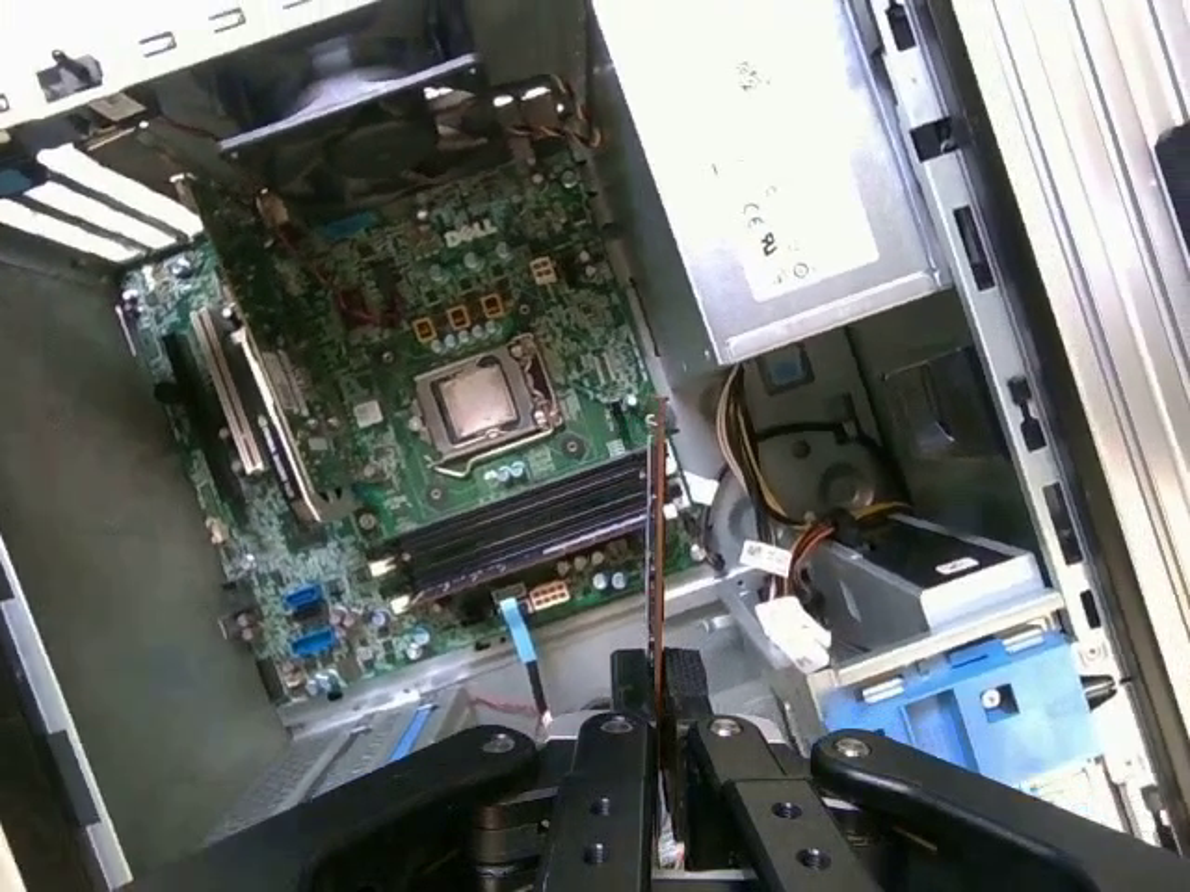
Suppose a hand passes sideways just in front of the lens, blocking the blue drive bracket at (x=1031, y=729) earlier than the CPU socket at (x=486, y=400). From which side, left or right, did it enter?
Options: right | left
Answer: right
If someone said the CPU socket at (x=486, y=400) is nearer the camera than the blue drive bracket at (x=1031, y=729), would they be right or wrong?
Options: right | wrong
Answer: wrong
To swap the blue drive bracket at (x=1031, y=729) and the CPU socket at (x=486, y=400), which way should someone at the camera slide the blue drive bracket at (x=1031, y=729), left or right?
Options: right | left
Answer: left
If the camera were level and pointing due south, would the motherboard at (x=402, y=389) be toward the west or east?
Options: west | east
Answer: east
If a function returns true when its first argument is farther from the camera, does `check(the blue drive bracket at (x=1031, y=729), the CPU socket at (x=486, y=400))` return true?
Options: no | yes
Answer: no
